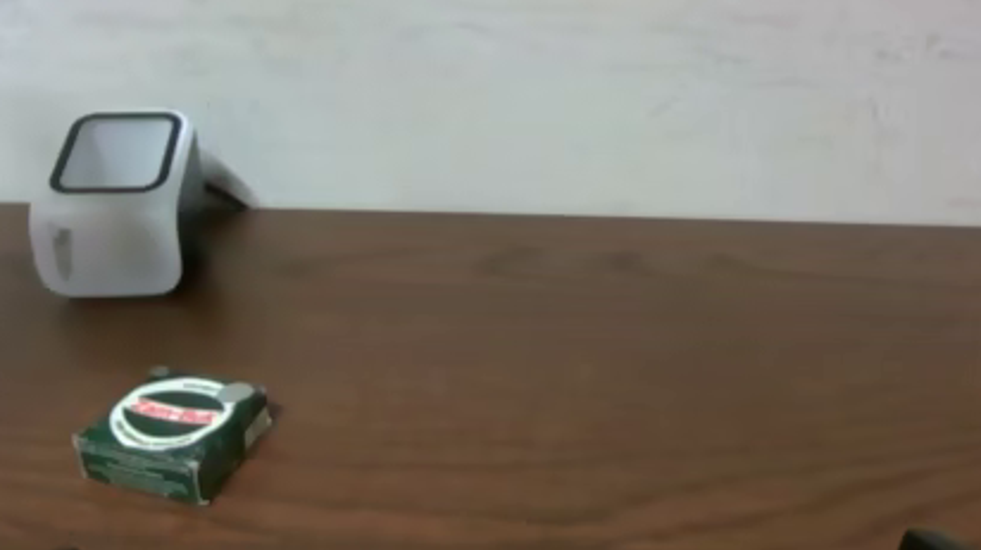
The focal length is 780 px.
Teleop here, how wide is the small green box so I can set the jaws (mm)? No need to be exact. Digits only. Answer: 67
Estimate how far from the lens the small green box is. [mm] No need to be exact. Digits only. Answer: 328
